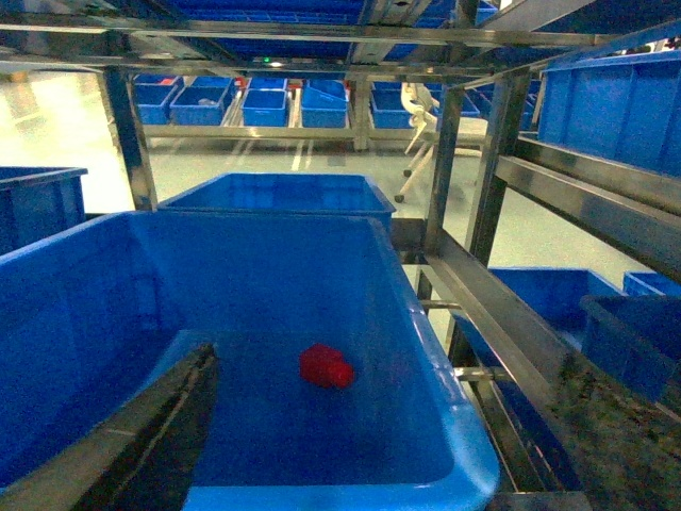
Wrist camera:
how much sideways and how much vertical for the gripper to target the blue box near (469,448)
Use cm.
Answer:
4 cm right and 7 cm down
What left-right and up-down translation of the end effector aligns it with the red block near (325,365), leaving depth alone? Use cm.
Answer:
4 cm left and 26 cm down
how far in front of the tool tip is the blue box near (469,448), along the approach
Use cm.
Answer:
roughly 3 cm
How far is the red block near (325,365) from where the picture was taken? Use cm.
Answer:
roughly 46 cm
